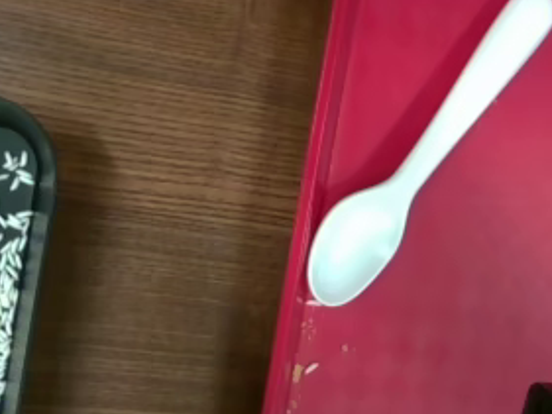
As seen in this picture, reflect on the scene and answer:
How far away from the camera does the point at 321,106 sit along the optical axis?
10.21 inches

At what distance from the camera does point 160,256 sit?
0.831 feet

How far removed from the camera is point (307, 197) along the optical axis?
262 millimetres

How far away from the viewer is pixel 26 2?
227 mm

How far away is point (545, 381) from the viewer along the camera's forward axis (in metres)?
0.306

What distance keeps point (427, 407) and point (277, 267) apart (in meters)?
0.094

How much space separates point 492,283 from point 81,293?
0.177m

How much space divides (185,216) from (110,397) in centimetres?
7.9

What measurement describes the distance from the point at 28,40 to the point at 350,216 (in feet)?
0.469

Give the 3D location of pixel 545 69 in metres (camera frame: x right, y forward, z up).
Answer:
(0.116, 0.287, 0.060)

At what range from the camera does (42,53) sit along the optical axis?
231mm

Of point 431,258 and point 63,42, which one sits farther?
point 431,258

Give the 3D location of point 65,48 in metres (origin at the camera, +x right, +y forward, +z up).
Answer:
(-0.080, 0.233, 0.060)

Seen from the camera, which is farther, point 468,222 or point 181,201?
point 468,222

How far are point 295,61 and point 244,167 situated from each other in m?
0.048

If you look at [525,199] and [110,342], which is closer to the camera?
[110,342]

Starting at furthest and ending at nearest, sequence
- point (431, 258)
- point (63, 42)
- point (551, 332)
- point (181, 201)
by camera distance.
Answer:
point (551, 332)
point (431, 258)
point (181, 201)
point (63, 42)

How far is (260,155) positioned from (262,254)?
0.040 m

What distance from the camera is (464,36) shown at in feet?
0.900

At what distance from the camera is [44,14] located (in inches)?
9.03

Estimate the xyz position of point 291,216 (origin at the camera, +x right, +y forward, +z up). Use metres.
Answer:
(0.006, 0.266, -0.004)

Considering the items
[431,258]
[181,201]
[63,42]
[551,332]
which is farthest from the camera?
[551,332]

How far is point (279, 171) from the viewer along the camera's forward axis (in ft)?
0.861
